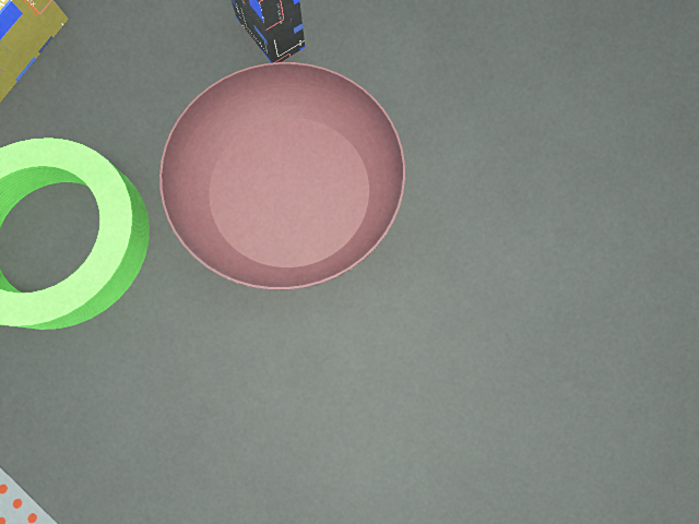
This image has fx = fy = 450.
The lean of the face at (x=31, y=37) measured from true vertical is 0 deg.
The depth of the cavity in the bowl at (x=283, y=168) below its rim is 3.0 centimetres.
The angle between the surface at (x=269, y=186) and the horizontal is 0 deg.
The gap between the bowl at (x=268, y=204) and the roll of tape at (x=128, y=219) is 2.4 centimetres.
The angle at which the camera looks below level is 77 deg.
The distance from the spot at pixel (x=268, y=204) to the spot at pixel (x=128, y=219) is 8.0 centimetres.
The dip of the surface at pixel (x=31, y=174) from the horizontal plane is 90 deg.
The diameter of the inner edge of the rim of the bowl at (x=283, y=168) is 13.5 centimetres.
